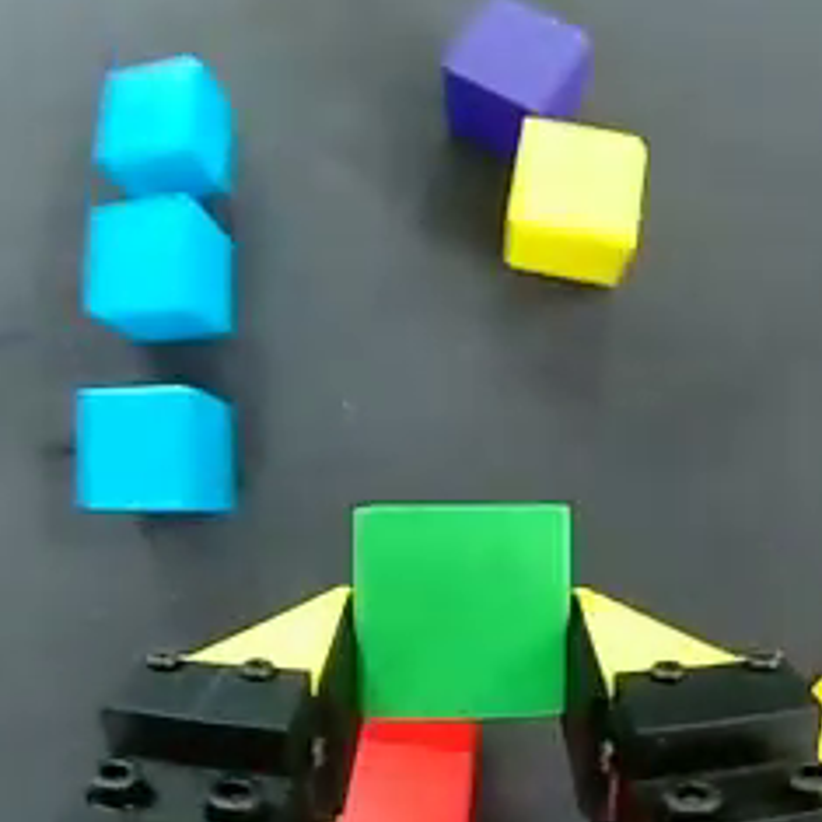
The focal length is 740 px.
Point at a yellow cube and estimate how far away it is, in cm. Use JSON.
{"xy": [578, 180], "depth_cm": 17.8}
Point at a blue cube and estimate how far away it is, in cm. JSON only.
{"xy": [152, 442], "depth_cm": 16.5}
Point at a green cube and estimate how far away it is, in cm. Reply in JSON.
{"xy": [463, 585], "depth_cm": 10.4}
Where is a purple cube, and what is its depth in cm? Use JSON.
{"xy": [515, 61], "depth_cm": 18.7}
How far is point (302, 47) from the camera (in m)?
0.226
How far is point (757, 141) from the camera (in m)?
0.213
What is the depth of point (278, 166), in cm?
21.5
